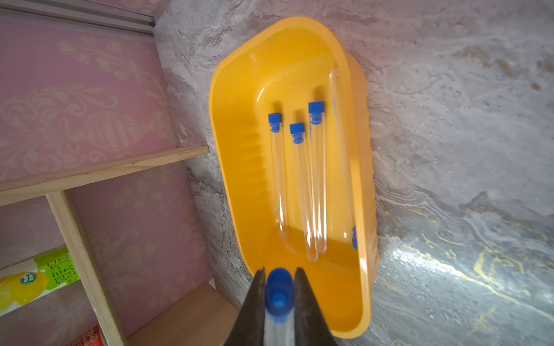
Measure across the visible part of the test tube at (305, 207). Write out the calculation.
Real size ≈ 16.2 cm
Opposite edges: (296, 123), (311, 261)
Apparent size = sqrt((311 - 296)^2 + (261 - 123)^2) = 139 px
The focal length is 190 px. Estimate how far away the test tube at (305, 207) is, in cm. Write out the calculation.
Distance = focal length * real size / apparent size = 190 * 16.2 / 139 = 22.1 cm
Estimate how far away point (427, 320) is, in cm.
18.1
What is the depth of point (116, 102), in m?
0.422
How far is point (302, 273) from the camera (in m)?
0.089
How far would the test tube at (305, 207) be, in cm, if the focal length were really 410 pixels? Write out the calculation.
Distance = focal length * real size / apparent size = 410 * 16.2 / 139 = 47.8 cm
